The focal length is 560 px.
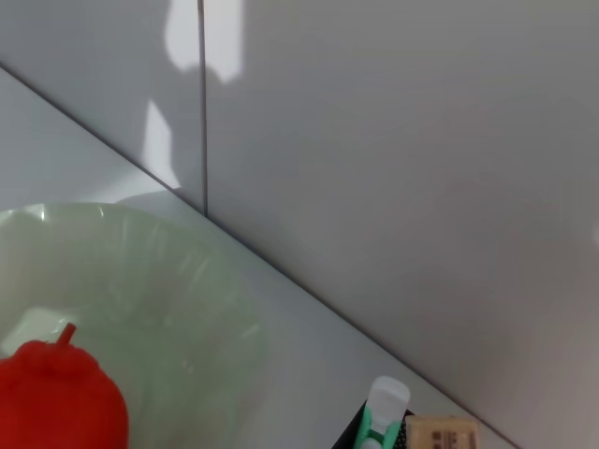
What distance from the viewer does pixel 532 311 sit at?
0.938 feet

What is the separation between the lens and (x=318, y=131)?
12.70 inches

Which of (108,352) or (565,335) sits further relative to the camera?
(108,352)

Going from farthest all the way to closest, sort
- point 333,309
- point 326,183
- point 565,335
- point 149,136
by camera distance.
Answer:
point 149,136
point 333,309
point 326,183
point 565,335

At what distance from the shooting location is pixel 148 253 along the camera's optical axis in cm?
37.6

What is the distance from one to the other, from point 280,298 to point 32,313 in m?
0.160

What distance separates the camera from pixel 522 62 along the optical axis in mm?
228

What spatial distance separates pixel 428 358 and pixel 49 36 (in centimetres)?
40.0

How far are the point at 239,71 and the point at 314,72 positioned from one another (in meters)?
0.060

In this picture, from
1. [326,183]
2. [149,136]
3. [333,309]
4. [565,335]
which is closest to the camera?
[565,335]

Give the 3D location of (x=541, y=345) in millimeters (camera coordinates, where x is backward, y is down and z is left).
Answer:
(-293, 61, -120)

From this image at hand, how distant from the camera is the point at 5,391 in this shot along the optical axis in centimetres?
26.4

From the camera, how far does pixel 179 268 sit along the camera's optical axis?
1.217 ft

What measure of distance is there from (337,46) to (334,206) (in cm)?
9.9

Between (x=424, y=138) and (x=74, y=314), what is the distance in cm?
24.7

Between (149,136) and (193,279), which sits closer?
(193,279)

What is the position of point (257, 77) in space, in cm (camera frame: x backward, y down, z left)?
(-33.4, -8.7, 2.8)

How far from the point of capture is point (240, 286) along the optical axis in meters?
0.355

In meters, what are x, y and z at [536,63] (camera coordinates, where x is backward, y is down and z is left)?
(-0.224, -0.064, -0.091)

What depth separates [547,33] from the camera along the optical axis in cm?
21.6

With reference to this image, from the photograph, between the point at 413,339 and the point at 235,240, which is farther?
the point at 235,240

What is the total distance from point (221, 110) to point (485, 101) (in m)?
0.186

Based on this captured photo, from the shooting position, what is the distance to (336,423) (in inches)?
13.40
